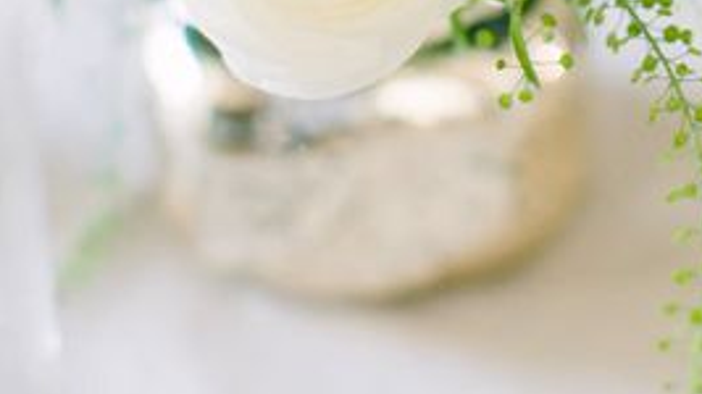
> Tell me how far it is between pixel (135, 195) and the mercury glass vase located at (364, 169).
Around 3 inches
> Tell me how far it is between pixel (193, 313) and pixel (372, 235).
Around 2 inches
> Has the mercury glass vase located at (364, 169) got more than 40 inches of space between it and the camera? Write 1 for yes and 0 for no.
0
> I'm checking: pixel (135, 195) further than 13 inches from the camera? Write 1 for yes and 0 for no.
1
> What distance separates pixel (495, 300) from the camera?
Around 29 inches
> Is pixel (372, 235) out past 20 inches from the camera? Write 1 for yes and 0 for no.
1
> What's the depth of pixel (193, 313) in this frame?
Around 29 inches
